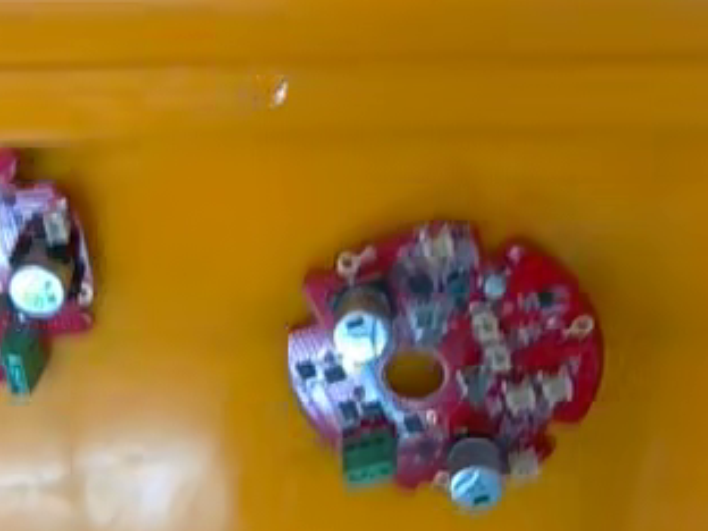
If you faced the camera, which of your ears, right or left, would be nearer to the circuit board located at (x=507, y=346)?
left
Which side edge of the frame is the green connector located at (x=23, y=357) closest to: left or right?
left
